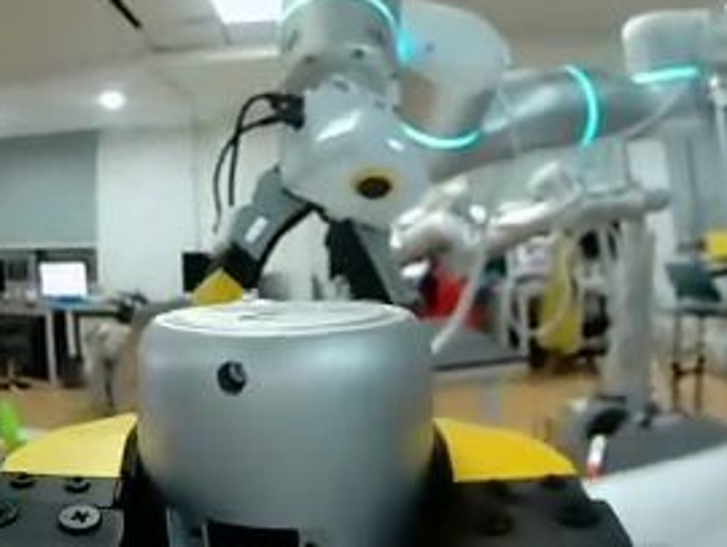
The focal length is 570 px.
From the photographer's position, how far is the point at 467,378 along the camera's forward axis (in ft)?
4.977

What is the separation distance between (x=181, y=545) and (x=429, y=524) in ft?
0.143

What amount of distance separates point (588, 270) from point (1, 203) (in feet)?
17.391

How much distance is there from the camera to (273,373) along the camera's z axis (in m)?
0.087

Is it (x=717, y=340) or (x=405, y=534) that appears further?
(x=717, y=340)

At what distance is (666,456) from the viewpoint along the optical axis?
0.635 metres

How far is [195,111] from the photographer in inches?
186.18

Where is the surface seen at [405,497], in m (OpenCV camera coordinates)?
(0.008, 0.038, 0.093)

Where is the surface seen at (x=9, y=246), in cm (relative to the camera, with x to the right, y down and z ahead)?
(-323.8, -14.4, 454.4)

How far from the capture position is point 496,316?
483.4cm

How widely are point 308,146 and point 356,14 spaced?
0.131 meters

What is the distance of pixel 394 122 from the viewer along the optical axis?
35.3 cm

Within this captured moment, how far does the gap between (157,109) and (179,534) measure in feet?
16.417

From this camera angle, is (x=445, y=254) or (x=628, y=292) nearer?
(x=445, y=254)

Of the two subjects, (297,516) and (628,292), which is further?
(628,292)

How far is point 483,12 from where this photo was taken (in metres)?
3.493

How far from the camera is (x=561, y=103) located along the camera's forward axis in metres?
0.572

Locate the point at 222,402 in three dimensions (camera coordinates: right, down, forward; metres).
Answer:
(-0.022, 0.021, 0.087)

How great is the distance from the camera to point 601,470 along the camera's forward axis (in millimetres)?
637

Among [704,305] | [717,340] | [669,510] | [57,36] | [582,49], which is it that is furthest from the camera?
[582,49]

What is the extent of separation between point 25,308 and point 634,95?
16.397ft

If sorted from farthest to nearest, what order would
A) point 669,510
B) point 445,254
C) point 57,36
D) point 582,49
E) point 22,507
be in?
point 582,49 → point 57,36 → point 445,254 → point 669,510 → point 22,507

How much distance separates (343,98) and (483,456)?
0.308 metres
